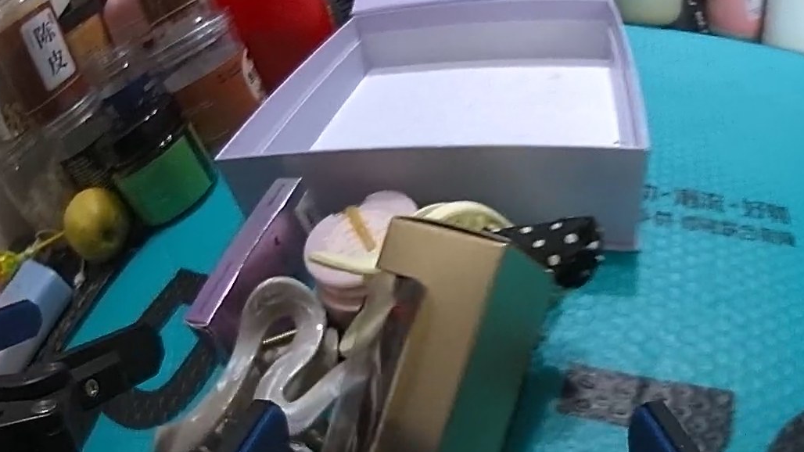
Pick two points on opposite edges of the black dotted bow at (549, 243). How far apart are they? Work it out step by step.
Real span ≈ 2.0 cm
Opposite edges: (546, 222), (555, 282)
Span in pixels = √((555 - 546)² + (282 - 222)²) = 61 px
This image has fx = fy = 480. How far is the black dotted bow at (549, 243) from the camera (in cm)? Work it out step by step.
Depth = focal length × real span / span in pixels = 480 × 2.0 / 61 = 15.7 cm
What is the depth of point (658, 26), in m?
0.418
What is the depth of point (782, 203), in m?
0.229
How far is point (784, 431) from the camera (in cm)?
14.9
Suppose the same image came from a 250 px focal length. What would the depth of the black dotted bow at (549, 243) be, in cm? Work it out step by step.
Depth = focal length × real span / span in pixels = 250 × 2.0 / 61 = 8.2 cm
